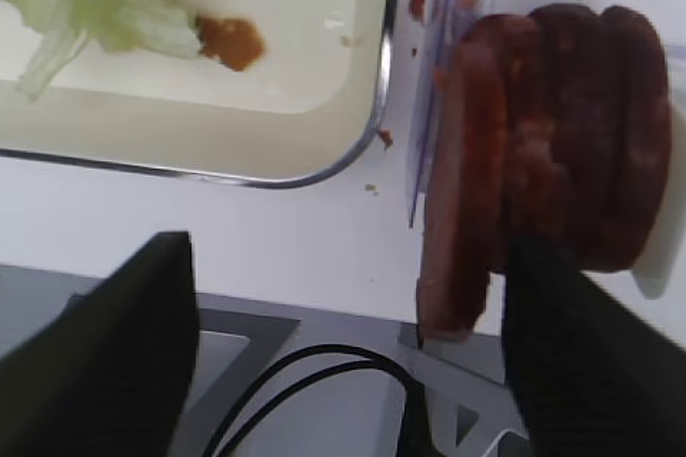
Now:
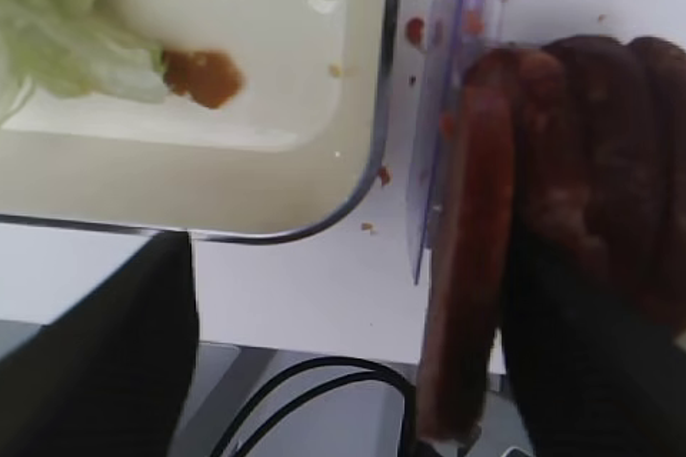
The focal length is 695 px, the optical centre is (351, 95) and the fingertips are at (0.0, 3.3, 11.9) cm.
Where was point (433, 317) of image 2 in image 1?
[437, 231]
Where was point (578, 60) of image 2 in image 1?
[551, 21]
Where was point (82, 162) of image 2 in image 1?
[123, 115]
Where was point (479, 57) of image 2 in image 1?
[471, 25]
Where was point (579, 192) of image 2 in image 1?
[546, 125]
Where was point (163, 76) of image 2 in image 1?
[197, 36]
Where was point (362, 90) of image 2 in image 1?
[369, 58]
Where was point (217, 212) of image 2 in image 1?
[241, 161]
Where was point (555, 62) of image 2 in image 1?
[532, 22]
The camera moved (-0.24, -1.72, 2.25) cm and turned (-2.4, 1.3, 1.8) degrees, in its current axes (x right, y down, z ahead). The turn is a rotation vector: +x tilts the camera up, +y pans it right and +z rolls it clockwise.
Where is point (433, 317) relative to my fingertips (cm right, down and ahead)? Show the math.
In image 1: (437, 231)
Lens distortion: small
With the camera's turn undone = (437, 231) rotated by (2.4, -1.3, -1.8) degrees = (424, 198)
Parallax in y = 198 - 317 = -119 px
Pixels from centre = 198 - 95 = 103 px
Depth = (focal length * move down - pixels from centre * move ahead) / parallax = (695 * (-1.72) - 103 * 2.25) / (-119) = (-1195.4 - 231.75) / (-119) = -1427.15 / (-119) = 12.0 cm
Right of the camera = (x - centre x) * depth / focal length = (433 - 351) * 12.0 / 695 = 1.4 cm
Down from the camera = (y - centre y) * depth / focal length = (317 - 95) * 12.0 / 695 = 3.8 cm
From the fingertips = (right, down, depth) - fingertips = (1.4, 3.8, 12.0) - (0.0, 3.3, 11.9) = (1.4, 0.5, 0.1) cm
If I closed now, would that point be between the fingertips? yes
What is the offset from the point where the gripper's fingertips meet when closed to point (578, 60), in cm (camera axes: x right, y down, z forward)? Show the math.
In image 1: (551, 21)
Lens distortion: small
With the camera's turn undone = (551, 21) rotated by (2.4, -1.3, -1.8) degrees = (532, -14)
Parallax in y = -14 - 60 = -74 px
Pixels from centre = -14 - 95 = -109 px
Depth = (focal length * move down - pixels from centre * move ahead) / parallax = (695 * (-1.72) - (-109) * 2.25) / (-74) = (-1195.4 - (-245.25)) / (-74) = -950.15 / (-74) = 12.8 cm
Right of the camera = (x - centre x) * depth / focal length = (578 - 351) * 12.8 / 695 = 4.2 cm
Down from the camera = (y - centre y) * depth / focal length = (60 - 95) * 12.8 / 695 = -0.6 cm
From the fingertips = (right, down, depth) - fingertips = (4.2, -0.6, 12.8) - (0.0, 3.3, 11.9) = (4.2, -3.9, 0.9) cm
If I closed now, would that point be between the fingertips? no
